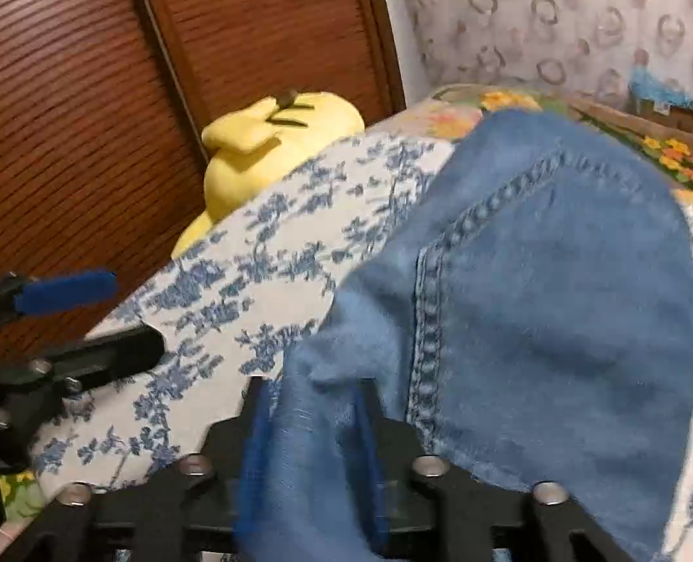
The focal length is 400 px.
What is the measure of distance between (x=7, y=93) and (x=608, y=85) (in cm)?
208.9

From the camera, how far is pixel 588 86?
1.491 meters

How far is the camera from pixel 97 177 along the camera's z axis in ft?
2.247

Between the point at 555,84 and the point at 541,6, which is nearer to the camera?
the point at 541,6

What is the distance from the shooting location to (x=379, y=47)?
1.128 m

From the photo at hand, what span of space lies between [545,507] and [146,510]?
78 mm

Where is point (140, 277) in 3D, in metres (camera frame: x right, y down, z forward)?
(-0.454, -0.010, 0.830)

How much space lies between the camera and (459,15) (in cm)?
166.2

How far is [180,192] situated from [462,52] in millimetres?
1671

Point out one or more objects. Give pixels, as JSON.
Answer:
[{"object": "blue jeans", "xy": [541, 313]}]

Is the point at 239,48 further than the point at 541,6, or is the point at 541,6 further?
the point at 541,6

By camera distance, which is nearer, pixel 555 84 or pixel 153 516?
pixel 153 516

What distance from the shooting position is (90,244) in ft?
2.348

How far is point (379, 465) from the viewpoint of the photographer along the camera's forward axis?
0.083 metres

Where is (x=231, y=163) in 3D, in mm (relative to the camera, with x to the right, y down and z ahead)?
(-192, -201, 660)

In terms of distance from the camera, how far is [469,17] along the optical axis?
5.380ft

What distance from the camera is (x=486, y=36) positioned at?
165.8 cm
